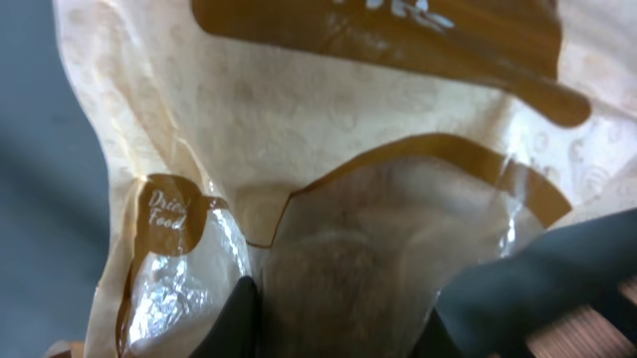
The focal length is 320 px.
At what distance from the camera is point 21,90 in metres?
0.134

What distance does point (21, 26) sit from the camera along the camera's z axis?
0.412 ft

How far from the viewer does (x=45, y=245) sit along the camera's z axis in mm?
154
